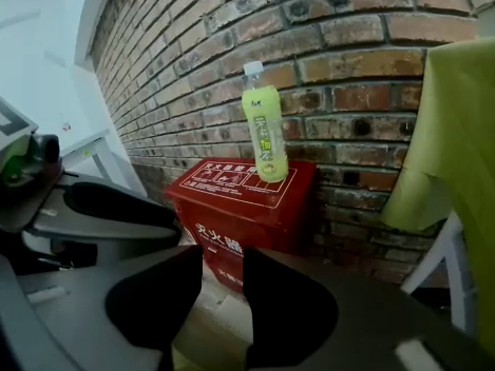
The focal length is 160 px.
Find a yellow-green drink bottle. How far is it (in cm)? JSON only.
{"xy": [261, 100], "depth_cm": 23.3}
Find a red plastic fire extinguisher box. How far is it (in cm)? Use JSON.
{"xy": [230, 210], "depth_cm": 28.8}
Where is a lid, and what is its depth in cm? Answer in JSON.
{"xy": [228, 186], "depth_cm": 35.6}
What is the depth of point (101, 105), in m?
1.066
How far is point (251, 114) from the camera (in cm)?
25.4
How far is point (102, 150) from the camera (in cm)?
56.3
